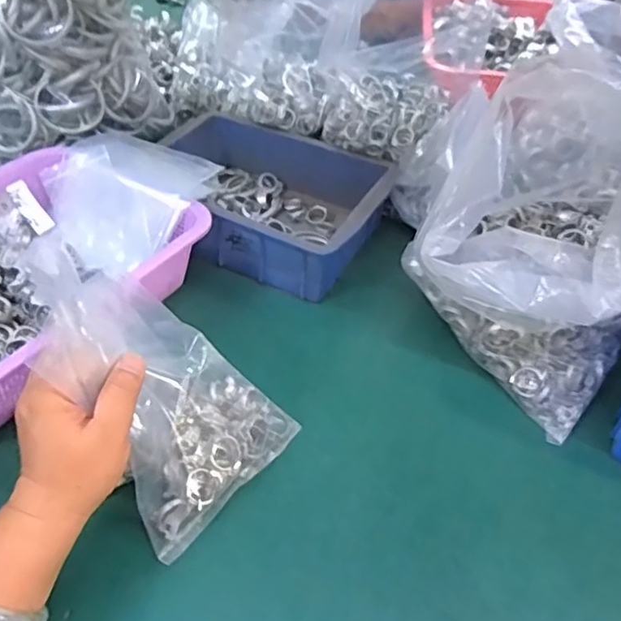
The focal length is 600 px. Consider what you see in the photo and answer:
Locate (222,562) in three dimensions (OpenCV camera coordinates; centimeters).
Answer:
(-5.9, 16.9, 39.0)

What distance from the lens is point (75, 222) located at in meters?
0.59

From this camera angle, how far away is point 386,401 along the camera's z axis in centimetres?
50.2

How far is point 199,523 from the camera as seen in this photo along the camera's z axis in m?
0.40

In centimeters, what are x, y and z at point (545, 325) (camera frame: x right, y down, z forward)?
(18.5, 1.3, 47.9)

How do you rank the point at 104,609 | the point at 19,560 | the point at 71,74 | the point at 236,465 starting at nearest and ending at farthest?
the point at 19,560
the point at 104,609
the point at 236,465
the point at 71,74

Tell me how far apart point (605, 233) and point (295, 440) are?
279 mm

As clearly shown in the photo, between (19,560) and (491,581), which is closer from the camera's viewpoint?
(19,560)

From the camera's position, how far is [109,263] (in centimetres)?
55.8

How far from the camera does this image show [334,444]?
0.47 metres

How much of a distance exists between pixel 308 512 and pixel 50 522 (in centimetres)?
17.9

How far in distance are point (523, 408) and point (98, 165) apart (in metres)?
0.45

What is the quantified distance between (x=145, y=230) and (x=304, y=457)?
0.26m

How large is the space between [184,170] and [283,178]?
0.476ft

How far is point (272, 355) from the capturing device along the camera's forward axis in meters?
0.53

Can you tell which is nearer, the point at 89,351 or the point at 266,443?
the point at 89,351

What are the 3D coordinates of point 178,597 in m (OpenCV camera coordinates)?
(-0.084, 0.184, 0.372)

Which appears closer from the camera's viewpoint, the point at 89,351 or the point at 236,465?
the point at 89,351

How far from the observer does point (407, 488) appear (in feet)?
1.46

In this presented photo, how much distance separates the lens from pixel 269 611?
14.59 inches

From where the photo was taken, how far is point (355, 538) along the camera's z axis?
0.41 m

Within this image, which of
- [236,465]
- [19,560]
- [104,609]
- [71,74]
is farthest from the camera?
[71,74]

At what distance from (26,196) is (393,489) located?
450 mm
